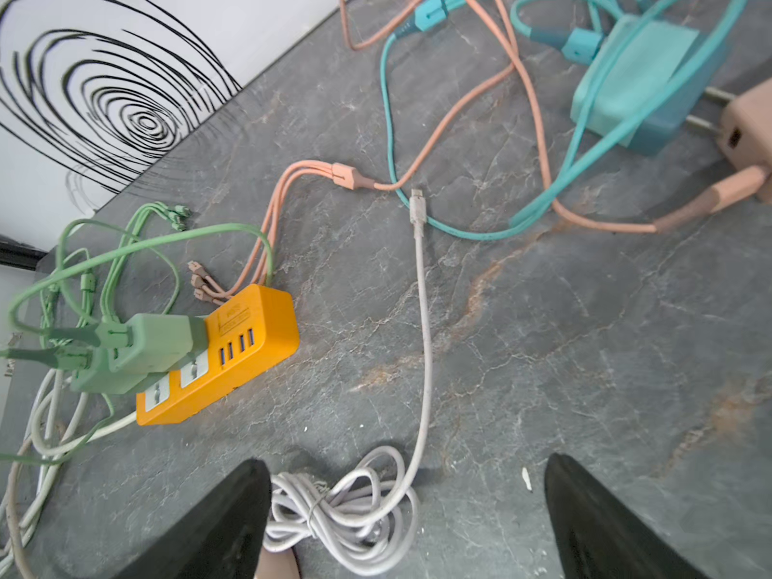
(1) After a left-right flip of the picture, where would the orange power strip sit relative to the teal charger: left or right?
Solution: right
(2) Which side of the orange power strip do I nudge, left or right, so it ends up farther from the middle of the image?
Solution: right
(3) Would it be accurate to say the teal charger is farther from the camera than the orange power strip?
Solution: no
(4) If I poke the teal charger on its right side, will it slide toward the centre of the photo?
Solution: yes
